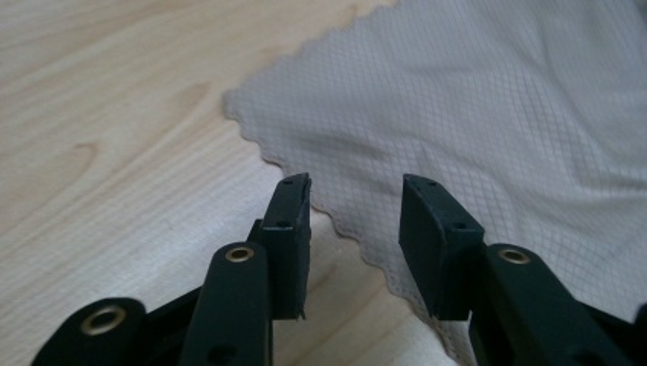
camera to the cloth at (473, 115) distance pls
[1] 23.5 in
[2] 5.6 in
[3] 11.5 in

2

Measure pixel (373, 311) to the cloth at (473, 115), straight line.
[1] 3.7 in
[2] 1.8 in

1

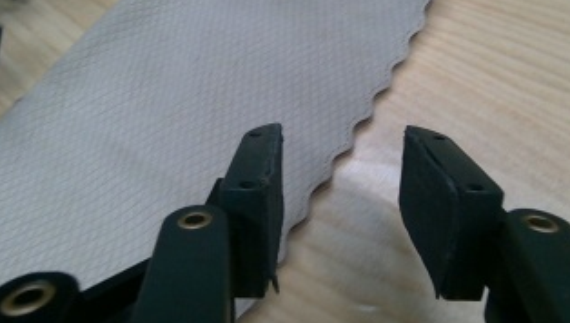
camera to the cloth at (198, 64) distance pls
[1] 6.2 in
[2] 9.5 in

1

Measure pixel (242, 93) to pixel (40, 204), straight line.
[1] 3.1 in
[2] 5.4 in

1

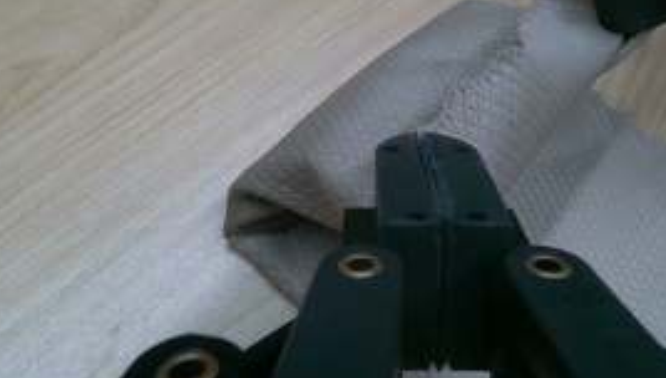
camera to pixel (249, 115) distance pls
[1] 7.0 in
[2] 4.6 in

1

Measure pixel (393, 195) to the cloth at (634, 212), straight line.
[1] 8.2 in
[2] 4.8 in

2

